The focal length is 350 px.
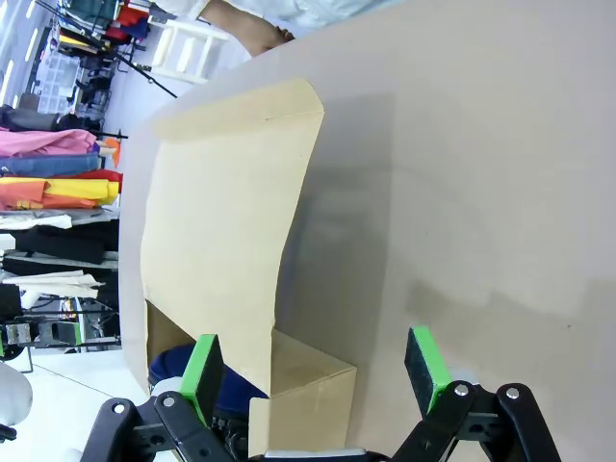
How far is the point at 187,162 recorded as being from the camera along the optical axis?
30.6 centimetres

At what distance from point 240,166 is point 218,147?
0.041 metres

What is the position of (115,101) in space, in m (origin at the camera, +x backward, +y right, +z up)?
(-4.771, -3.129, 2.204)

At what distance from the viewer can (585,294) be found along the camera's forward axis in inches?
5.59

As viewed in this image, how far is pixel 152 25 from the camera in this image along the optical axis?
353.5cm

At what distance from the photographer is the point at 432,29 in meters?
0.207

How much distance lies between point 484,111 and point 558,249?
9.3cm

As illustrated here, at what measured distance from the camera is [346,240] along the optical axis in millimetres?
264

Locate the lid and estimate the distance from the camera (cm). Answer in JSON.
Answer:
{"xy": [231, 222], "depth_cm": 24.0}

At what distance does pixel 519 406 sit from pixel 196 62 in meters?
2.703

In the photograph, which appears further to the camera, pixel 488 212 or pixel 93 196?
pixel 93 196

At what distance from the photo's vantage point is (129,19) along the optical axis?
3.203 meters

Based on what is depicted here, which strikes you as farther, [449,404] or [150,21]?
[150,21]

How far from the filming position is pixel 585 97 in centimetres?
13.7

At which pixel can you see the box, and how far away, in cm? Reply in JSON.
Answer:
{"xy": [308, 385], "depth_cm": 22.3}

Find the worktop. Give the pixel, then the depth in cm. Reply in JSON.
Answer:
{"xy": [481, 164], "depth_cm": 18.8}

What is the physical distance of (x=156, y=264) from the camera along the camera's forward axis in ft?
1.098

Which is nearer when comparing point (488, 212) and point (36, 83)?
point (488, 212)

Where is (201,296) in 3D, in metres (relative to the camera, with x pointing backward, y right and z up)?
(-0.261, -0.083, -0.046)

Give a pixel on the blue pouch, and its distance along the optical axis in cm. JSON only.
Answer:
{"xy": [173, 365], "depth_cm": 34.5}

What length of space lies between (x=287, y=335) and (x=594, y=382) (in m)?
0.251
